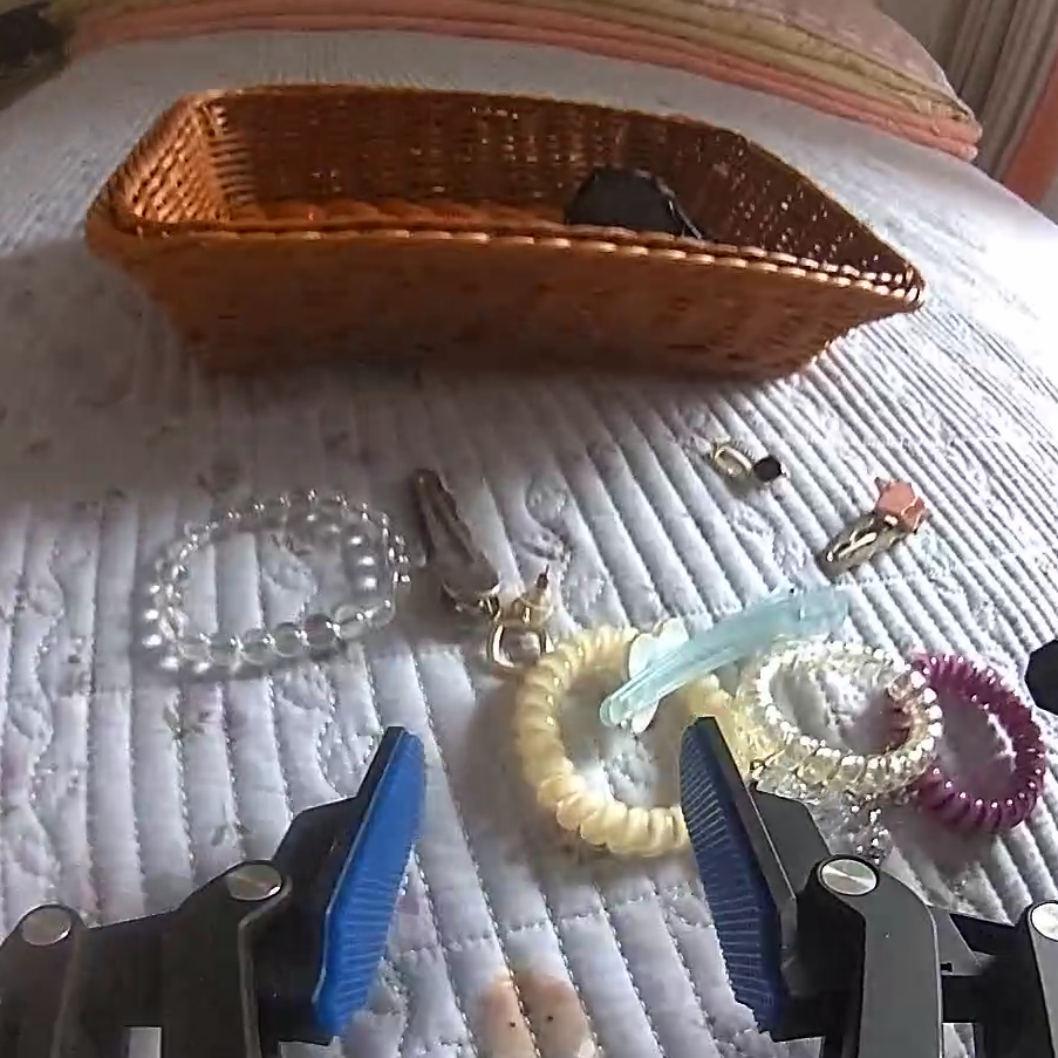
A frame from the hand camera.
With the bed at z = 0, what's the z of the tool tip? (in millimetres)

18 mm

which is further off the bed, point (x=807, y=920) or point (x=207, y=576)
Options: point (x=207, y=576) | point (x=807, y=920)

point (x=807, y=920)

